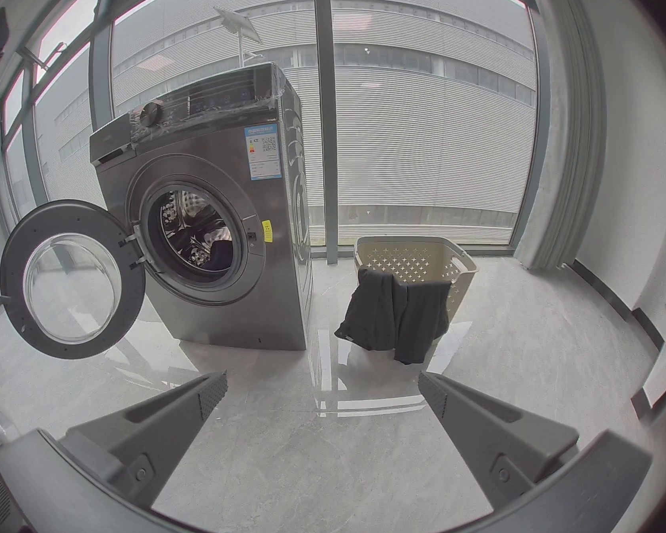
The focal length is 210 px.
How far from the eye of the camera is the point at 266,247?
483 mm

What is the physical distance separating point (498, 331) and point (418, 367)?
45.5 cm

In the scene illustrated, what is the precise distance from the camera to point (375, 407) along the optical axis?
54.7 cm

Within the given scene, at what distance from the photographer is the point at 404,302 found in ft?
1.81

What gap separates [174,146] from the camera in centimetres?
33.9

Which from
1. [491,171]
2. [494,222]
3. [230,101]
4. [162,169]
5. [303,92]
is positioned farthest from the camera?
[494,222]

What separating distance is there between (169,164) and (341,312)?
815mm

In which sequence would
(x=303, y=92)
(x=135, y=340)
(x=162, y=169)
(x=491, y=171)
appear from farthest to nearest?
(x=491, y=171) → (x=303, y=92) → (x=135, y=340) → (x=162, y=169)

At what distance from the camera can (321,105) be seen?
31.83 inches

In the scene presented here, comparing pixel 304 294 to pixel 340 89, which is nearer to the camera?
pixel 304 294

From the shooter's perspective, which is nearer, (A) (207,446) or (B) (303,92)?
(A) (207,446)

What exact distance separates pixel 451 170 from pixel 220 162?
1289 mm

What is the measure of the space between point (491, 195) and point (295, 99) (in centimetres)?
141.1

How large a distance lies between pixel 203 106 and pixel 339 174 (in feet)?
2.97

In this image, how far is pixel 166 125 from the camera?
0.30 m

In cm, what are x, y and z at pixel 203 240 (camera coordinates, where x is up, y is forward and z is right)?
(9.9, 67.8, -47.9)

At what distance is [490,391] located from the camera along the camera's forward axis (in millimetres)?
544

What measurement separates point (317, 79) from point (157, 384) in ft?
4.94

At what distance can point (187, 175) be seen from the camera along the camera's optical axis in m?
0.39

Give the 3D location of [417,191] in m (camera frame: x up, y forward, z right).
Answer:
(0.463, 1.198, 0.525)

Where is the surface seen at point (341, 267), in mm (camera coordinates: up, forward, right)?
(-8, 1226, 53)

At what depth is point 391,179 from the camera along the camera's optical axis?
45.44 inches

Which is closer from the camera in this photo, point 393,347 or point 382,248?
point 393,347
